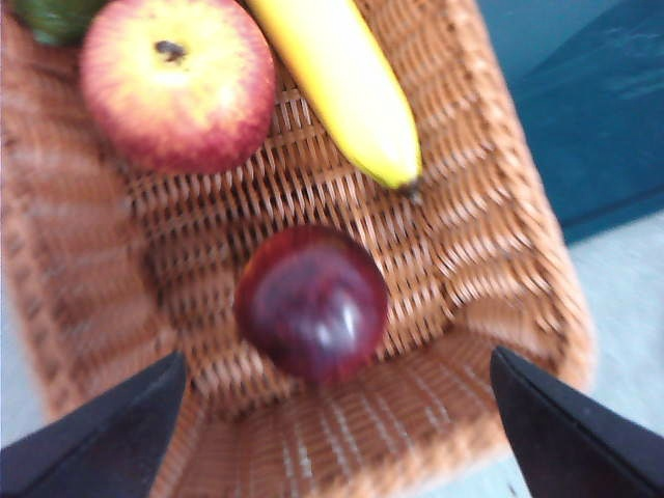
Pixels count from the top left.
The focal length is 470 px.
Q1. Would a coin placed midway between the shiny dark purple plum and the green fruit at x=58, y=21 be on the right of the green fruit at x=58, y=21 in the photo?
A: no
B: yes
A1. B

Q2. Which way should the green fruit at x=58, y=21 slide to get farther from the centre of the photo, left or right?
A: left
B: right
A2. A

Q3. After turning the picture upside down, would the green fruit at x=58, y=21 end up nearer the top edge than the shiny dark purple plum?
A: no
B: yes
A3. A

